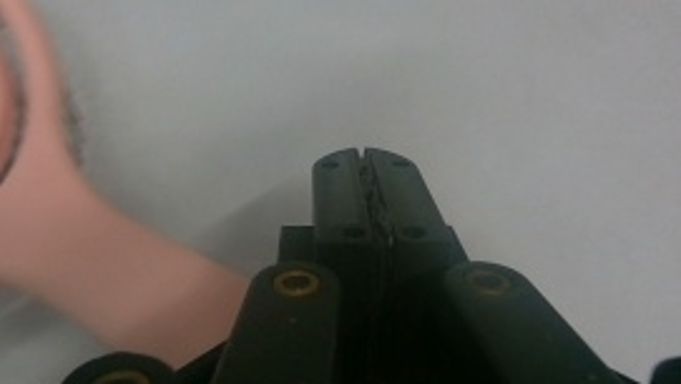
Input: Could you estimate how far the point at [370, 11] is from the camera, in centimeters? Number only.
Output: 15.2
Input: In this picture, how far from the camera is the point at [574, 347], in centimeters? Number only.
Output: 6.3
Input: Depth reading at the point at [237, 197], in centimeters? Number only.
Output: 12.7
Input: Note to self: check how much farther the point at [672, 161] is from the camera than the point at [456, 352]. Measure in centimeters. Number only.
Output: 7.3
Input: In this picture, how far from the camera is the point at [217, 84], in centimeters? Number only.
Output: 13.7
Input: Please report the distance between the lens and the point at [549, 169]. Measure in centimeters. Number only.
Output: 13.8
Input: Length of the straight line joining the point at [456, 352] and the point at [574, 347], in centimeters? Number only.
Output: 1.4
